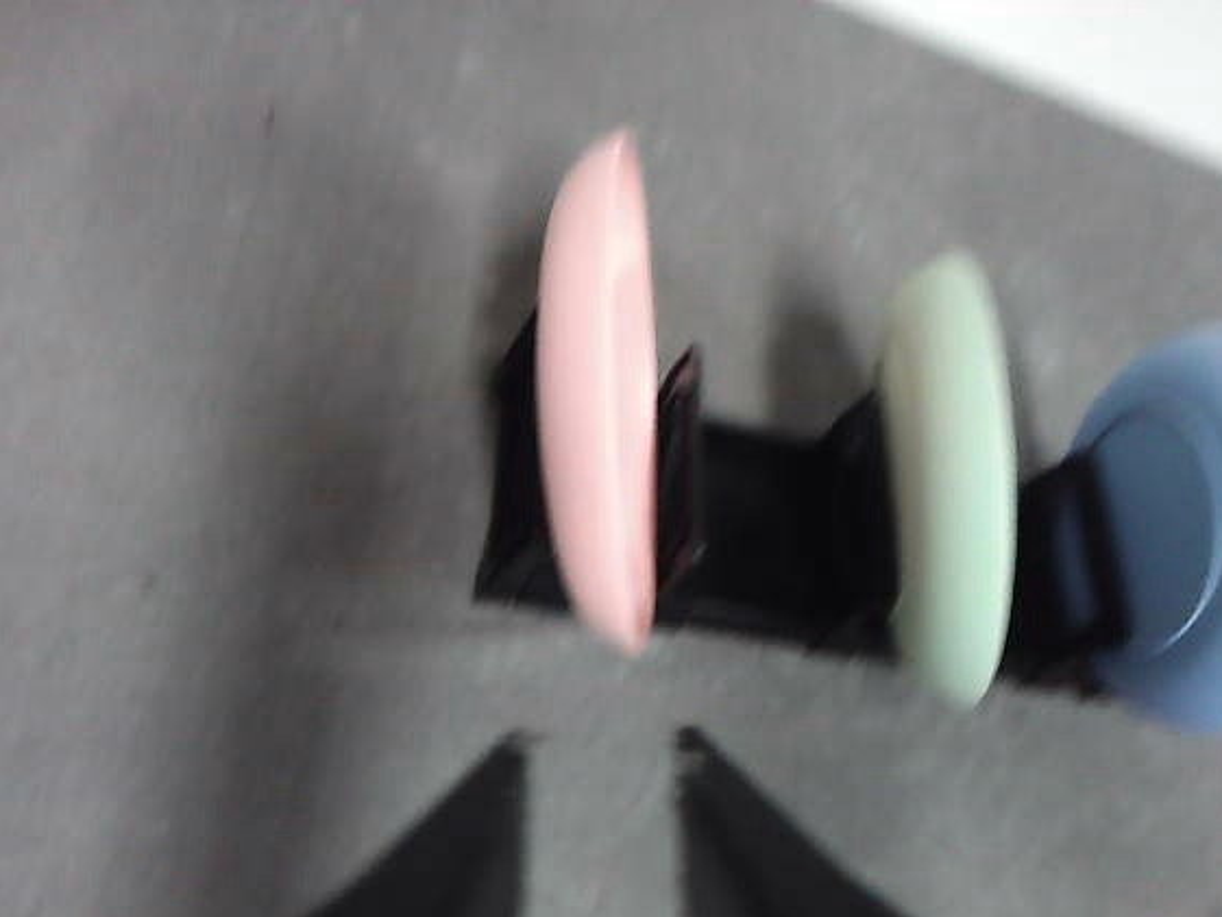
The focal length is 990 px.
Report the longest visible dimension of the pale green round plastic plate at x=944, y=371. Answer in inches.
7 inches
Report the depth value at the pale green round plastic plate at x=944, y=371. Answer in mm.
372 millimeters
